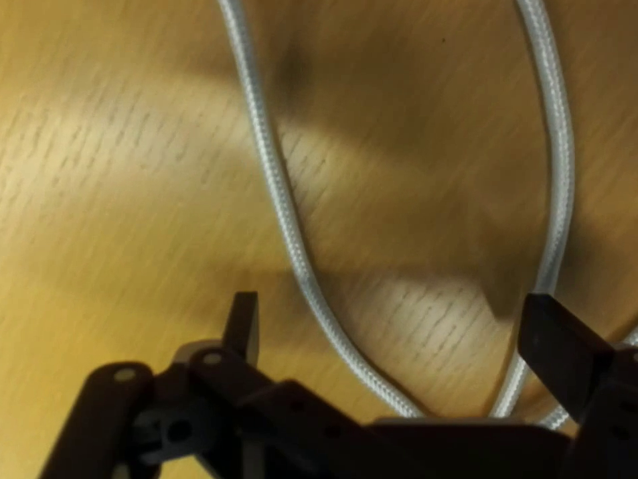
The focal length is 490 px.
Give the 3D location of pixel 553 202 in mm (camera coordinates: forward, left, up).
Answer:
(160, -75, 12)

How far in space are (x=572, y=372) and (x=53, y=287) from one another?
168 millimetres

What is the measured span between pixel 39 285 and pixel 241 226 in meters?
0.077

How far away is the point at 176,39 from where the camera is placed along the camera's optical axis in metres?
0.150

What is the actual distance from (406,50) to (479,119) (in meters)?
0.031

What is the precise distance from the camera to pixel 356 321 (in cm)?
17.4

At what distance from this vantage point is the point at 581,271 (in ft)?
0.549

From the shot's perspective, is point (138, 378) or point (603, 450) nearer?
point (603, 450)

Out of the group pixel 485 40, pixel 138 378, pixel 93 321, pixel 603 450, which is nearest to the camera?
pixel 603 450

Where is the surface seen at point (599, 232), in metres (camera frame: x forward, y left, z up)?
(0.164, -0.091, 0.002)

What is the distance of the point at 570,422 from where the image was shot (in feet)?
0.587

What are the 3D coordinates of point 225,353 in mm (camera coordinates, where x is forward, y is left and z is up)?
(116, 22, -27)

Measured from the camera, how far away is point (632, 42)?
0.490 ft

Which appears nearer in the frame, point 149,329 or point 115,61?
point 115,61

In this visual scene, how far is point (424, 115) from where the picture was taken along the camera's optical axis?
15.5cm

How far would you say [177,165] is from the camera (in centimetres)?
16.1

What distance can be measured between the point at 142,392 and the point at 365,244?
0.089 metres

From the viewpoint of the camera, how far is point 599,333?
0.173 metres

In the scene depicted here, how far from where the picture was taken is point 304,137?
0.517 feet

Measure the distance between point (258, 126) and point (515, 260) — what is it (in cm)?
9.6

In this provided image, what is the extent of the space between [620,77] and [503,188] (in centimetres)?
4.6

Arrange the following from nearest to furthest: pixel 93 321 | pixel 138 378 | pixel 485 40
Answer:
pixel 138 378 → pixel 485 40 → pixel 93 321

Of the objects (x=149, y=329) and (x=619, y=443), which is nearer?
(x=619, y=443)
